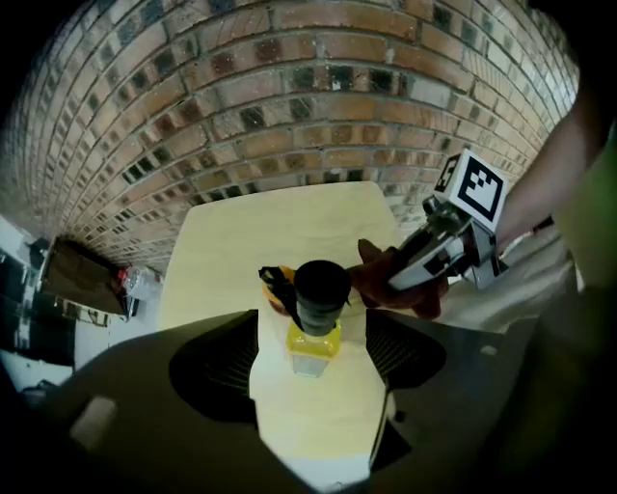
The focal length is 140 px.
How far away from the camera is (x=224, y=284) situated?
27.6cm

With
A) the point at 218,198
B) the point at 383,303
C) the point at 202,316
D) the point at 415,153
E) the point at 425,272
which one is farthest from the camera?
the point at 218,198

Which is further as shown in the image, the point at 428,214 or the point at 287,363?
the point at 287,363

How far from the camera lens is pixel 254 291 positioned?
0.266m

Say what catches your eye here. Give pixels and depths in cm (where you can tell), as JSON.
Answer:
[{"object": "small bottle", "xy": [320, 288]}, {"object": "pale wooden table", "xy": [281, 233], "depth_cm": 32.7}, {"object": "brick wall", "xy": [290, 97]}, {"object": "cloth", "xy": [383, 279], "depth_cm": 17.3}]

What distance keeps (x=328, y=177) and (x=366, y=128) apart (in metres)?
0.159

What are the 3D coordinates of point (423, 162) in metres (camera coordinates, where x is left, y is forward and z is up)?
(-0.341, 0.336, 0.241)

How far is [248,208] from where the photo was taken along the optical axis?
0.374 metres

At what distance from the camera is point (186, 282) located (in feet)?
0.924

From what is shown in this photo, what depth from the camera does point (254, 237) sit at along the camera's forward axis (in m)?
0.326

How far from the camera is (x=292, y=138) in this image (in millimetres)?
281

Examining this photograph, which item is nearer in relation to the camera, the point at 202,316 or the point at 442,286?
the point at 442,286

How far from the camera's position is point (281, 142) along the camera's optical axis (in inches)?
11.25

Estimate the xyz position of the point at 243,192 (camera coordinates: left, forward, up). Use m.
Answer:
(0.197, 0.398, 0.151)

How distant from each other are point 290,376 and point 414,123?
1.908ft

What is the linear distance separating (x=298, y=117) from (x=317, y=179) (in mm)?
174

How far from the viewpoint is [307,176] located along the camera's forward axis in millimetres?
375

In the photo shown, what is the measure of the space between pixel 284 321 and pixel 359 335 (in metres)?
0.131
